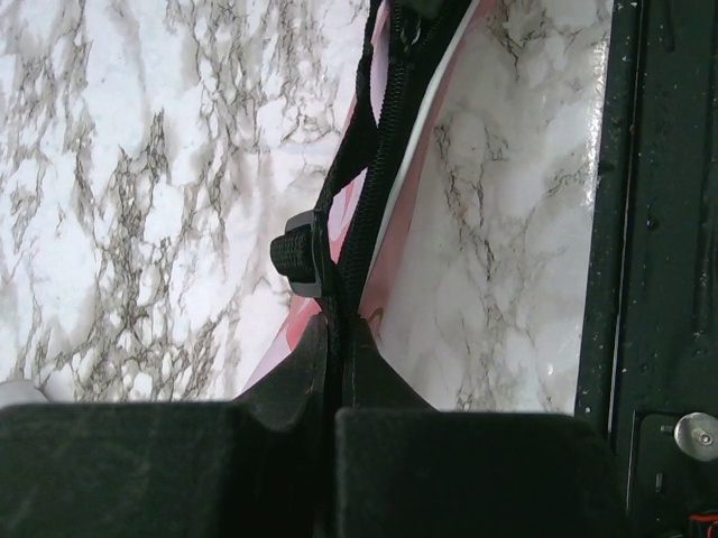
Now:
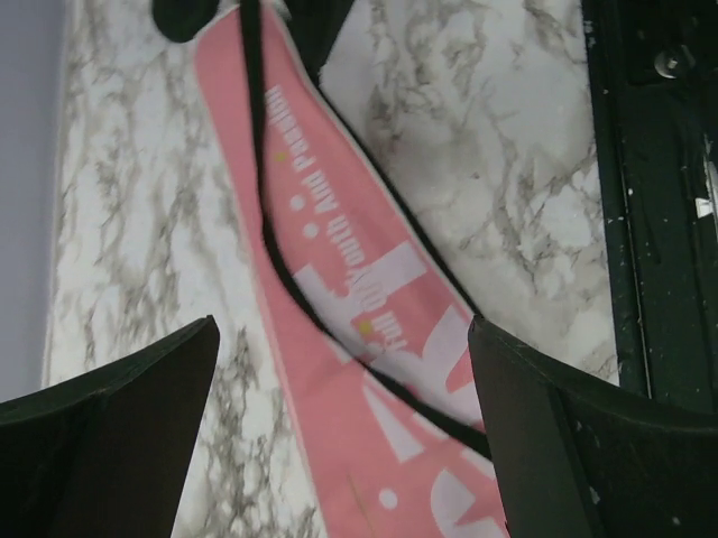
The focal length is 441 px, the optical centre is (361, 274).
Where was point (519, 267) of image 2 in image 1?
[502, 48]
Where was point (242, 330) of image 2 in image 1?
[160, 113]
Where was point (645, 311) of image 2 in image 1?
[643, 107]
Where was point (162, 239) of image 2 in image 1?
[74, 0]
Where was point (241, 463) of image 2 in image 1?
[138, 269]
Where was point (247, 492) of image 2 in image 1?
[141, 302]
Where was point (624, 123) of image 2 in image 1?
out of view
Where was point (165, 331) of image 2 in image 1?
[67, 113]
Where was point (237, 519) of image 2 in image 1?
[126, 332]
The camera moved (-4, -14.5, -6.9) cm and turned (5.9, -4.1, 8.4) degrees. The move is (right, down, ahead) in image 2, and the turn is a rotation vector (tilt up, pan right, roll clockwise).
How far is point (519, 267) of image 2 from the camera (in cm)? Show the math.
Same point in image 1: (502, 48)
Lens distortion: small
Corrected for the turn = (502, 48) rotated by (-5.9, 4.1, -8.4) degrees = (499, 79)
Shift in y = 79 - 267 = -188 px
Pixels from centre = 79 - 274 = -195 px
Depth = (focal length * move down - pixels from centre * move ahead) / shift = (441 * (-14.5) - (-195) * (-6.9)) / (-188) = (-6394.5 - 1345.5) / (-188) = -7740 / (-188) = 41.2 cm
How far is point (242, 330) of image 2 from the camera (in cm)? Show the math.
Same point in image 1: (160, 113)
Lens distortion: small
Corrected for the turn = (160, 113) rotated by (-5.9, 4.1, -8.4) degrees = (185, 193)
Shift in y = 193 - 330 = -137 px
Pixels from centre = 193 - 274 = -81 px
Depth = (focal length * move down - pixels from centre * move ahead) / shift = (441 * (-14.5) - (-81) * (-6.9)) / (-137) = (-6394.5 - 558.9) / (-137) = -6953.4 / (-137) = 50.8 cm
